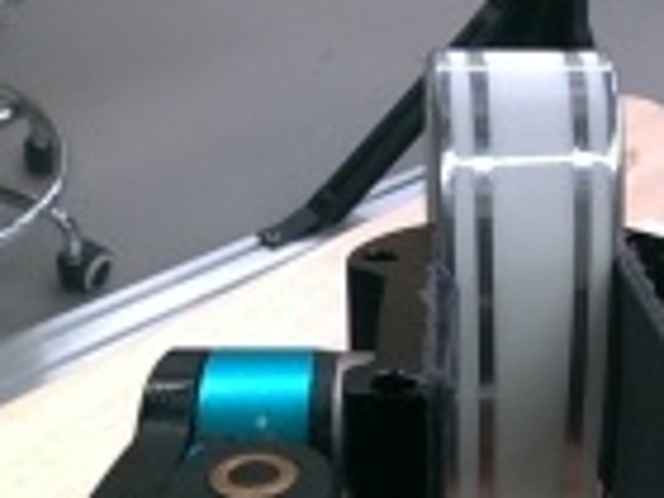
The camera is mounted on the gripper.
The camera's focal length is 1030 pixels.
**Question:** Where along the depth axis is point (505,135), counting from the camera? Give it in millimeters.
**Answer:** Approximately 86 millimeters.

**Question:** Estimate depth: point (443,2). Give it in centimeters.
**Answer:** 188.6 centimeters from the camera.

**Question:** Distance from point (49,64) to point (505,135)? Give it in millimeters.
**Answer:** About 1545 millimeters, straight-line.

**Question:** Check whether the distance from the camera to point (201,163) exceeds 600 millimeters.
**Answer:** yes

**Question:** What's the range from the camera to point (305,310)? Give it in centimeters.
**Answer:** Depth: 42.6 centimeters.

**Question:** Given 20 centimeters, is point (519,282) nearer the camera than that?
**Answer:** yes

